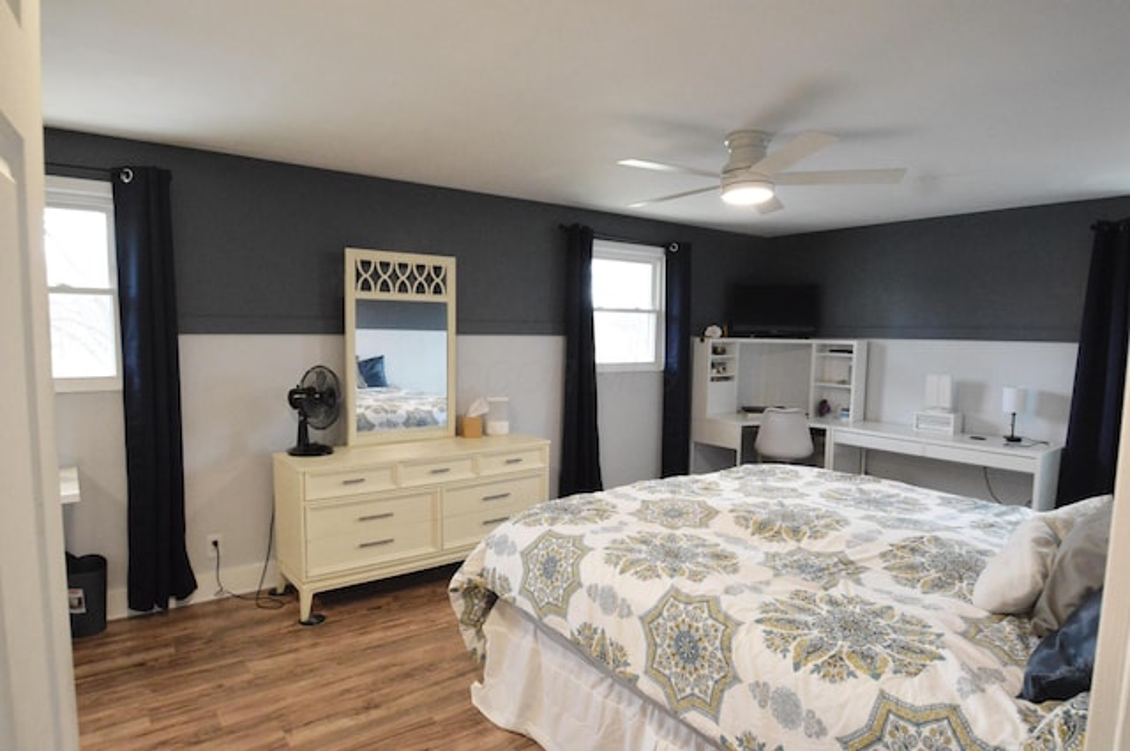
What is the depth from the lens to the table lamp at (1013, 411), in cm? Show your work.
Edge pixels: (1014, 386), (1010, 443)
Actual size across the line of sight ≈ 36.2 cm
Apparent size = √((1014 - 1010)² + (443 - 386)²) = 57 px
Focal length ≈ 660 px
Depth = focal length · actual size / apparent size = 660 · 36.2 / 57 = 419.2 cm
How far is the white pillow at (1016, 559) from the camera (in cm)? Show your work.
Edge pixels: (1048, 514), (991, 613)
Actual size across the line of sight ≈ 29.9 cm
Apparent size = √((1048 - 991)² + (613 - 514)²) = 114 px
Depth = focal length · actual size / apparent size = 660 · 29.9 / 114 = 173.1 cm
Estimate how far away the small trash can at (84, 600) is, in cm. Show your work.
Edge pixels: (86, 554), (90, 636)
Actual size across the line of sight ≈ 37.8 cm
Apparent size = √((90 - 86)² + (636 - 554)²) = 82 px
Depth = focal length · actual size / apparent size = 660 · 37.8 / 82 = 304.2 cm
